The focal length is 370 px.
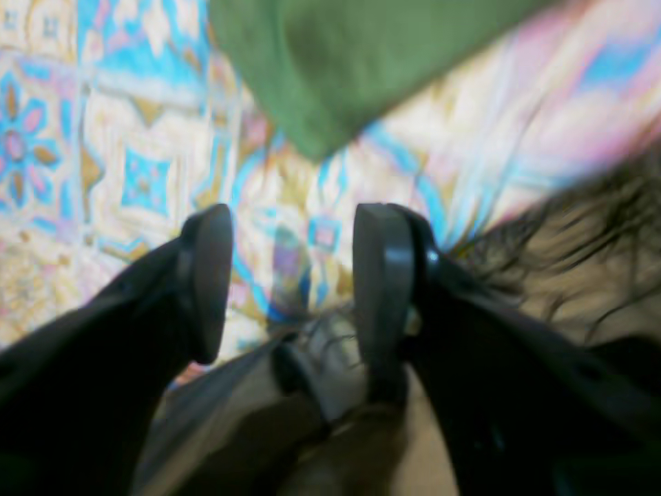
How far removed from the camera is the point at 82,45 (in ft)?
0.55

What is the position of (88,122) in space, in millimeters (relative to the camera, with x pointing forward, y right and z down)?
(173, -118, -61)

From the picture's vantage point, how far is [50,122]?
18.0 centimetres

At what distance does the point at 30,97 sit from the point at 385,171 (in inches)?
7.31

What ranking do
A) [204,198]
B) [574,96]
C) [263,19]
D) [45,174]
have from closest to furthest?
[574,96]
[263,19]
[204,198]
[45,174]

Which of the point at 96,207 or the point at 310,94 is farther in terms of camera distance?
the point at 96,207

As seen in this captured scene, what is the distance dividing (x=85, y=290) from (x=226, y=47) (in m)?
0.15

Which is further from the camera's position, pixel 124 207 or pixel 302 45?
pixel 124 207

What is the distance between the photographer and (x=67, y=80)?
0.565ft

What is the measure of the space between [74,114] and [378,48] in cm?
14.9

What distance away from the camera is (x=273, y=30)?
13.9cm

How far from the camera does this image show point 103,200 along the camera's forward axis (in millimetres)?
180

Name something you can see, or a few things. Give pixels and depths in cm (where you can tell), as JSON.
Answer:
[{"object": "table", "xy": [16, 144], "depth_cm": 19.0}, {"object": "olive-green t-shirt", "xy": [332, 69], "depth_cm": 13.6}, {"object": "brownish floor", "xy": [602, 277]}]

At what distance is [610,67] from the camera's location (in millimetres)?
115

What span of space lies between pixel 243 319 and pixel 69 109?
5.29 inches

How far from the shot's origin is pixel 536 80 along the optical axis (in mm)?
121

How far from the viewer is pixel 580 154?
121mm

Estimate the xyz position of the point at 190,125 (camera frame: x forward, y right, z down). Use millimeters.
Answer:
(158, -61, -53)
